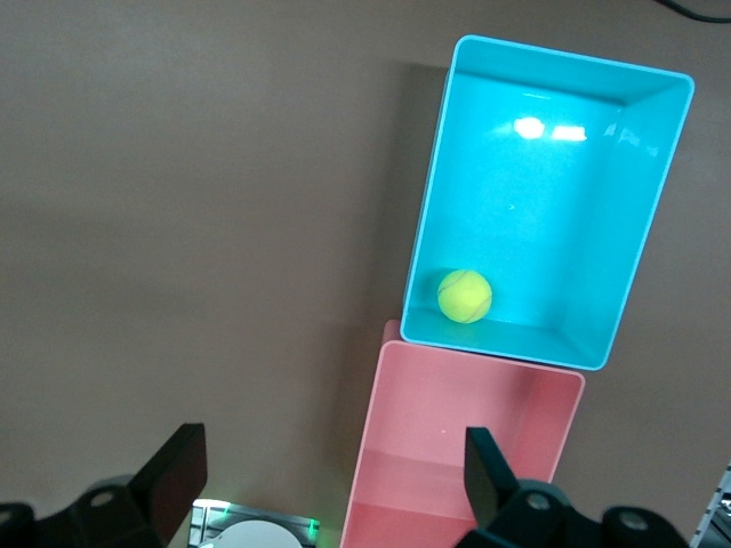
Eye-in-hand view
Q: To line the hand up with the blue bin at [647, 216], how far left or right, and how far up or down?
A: 0.311 meters right, then 0.087 meters up
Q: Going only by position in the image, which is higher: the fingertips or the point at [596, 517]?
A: the fingertips
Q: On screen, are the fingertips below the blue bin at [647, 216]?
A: yes
